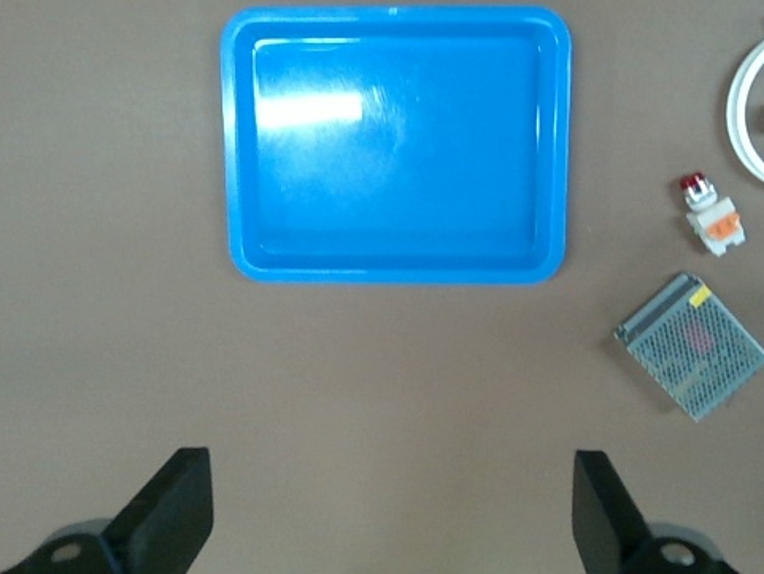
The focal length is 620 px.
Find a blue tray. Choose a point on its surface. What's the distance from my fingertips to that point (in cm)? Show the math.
Where the fingertips would meet: at (392, 484), depth ≈ 16.4 cm
Blue tray: at (396, 134), depth ≈ 62.1 cm
Ahead = object depth - fingertip depth = 62.1 - 16.4 = 45.7 cm
Right of the fingertips ≈ -2.4 cm
Down from the fingertips ≈ -18.0 cm
Distance = √(ahead² + right² + down²) = √(45.7² + (-2.4)² + (-18.0)²) = 49.2 cm
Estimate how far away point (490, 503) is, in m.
0.680
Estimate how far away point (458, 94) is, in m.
0.615
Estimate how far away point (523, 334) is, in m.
0.652
